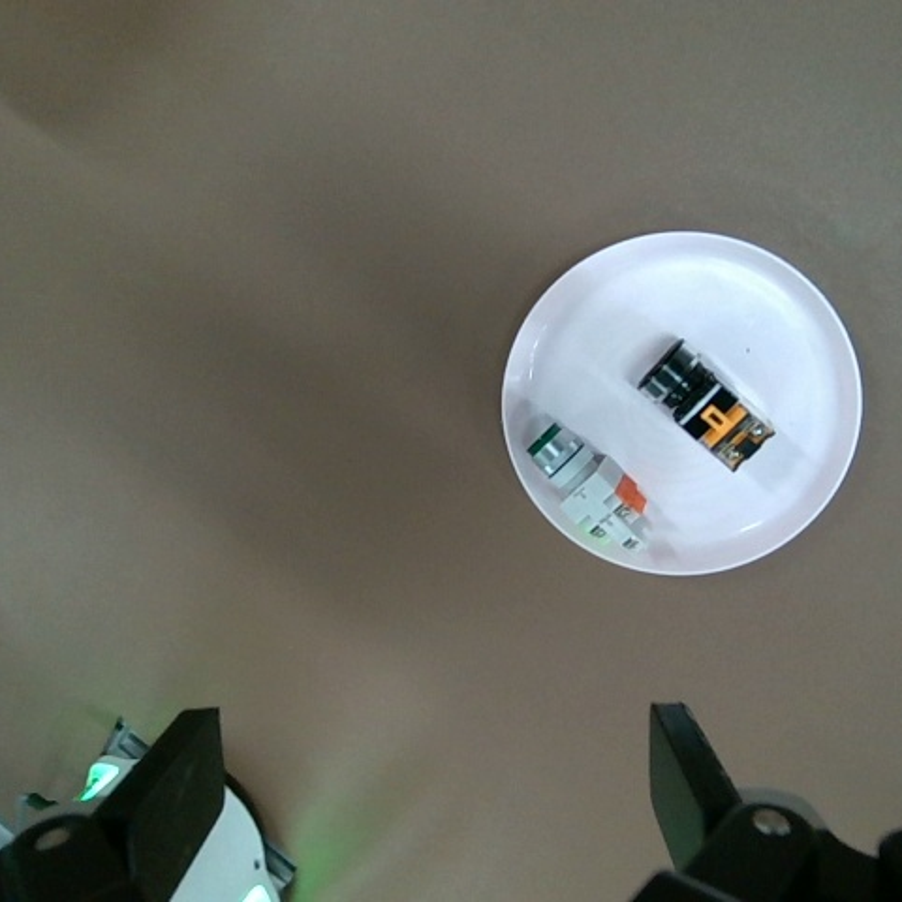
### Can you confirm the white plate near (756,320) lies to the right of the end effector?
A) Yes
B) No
A

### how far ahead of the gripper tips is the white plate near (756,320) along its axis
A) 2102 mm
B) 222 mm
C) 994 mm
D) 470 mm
B

